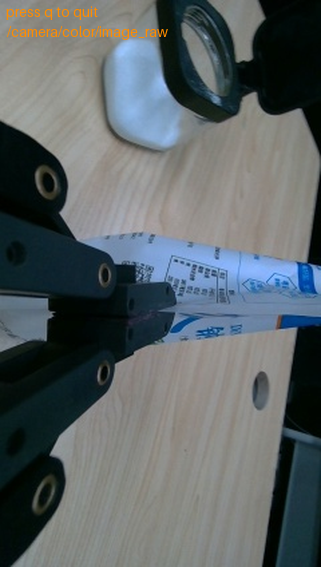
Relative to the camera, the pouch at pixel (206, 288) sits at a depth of 13.3 cm.
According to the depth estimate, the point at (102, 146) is 23.0 cm from the camera.
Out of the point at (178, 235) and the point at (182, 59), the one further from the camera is the point at (178, 235).
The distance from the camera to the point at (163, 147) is 26.0 cm.
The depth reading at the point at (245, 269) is 13.9 cm.
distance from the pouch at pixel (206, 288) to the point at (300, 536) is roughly 161.8 cm
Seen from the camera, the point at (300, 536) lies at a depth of 121.4 cm.
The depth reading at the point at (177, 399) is 27.3 cm.
